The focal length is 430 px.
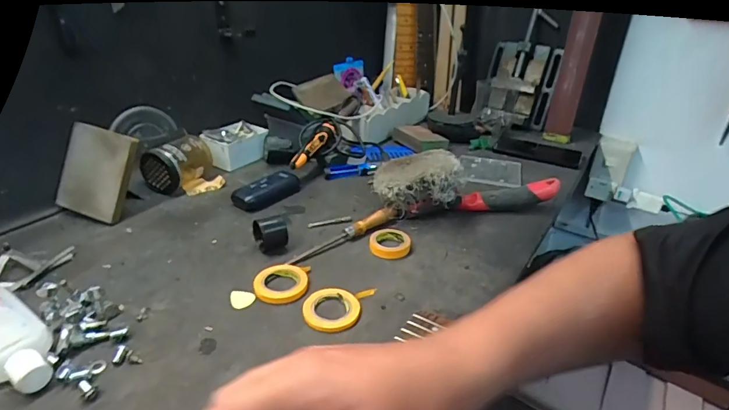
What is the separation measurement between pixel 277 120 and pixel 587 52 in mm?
620

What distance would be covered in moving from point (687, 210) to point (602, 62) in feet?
1.155

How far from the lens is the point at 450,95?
1040mm

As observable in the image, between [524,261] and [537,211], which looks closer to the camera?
[524,261]

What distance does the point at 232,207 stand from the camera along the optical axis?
0.643 metres

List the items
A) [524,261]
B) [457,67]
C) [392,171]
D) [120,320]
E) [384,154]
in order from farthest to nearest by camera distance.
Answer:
[457,67]
[384,154]
[392,171]
[524,261]
[120,320]

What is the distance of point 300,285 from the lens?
0.482 metres

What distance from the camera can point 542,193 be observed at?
655 millimetres

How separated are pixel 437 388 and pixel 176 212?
0.508 m

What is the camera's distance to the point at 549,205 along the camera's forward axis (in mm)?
658

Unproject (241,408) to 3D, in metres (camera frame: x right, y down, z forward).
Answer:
(-0.065, 0.108, 0.229)

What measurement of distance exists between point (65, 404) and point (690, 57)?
1104 millimetres

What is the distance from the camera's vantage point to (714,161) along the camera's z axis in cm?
83.4

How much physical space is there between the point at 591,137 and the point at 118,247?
0.940 meters

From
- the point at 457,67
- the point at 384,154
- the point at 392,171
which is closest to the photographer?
the point at 392,171

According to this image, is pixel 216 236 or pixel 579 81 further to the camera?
pixel 579 81

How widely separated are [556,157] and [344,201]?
0.451 m

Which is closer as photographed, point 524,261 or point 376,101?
point 524,261

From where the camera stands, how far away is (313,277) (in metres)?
0.503

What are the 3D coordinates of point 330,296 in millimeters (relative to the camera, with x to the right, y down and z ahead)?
(-37, 100, 472)

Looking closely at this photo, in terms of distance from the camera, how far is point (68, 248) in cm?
53.8

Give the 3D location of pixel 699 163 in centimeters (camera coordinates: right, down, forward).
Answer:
(66.0, -8.1, 85.1)

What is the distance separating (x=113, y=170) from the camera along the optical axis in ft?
1.938
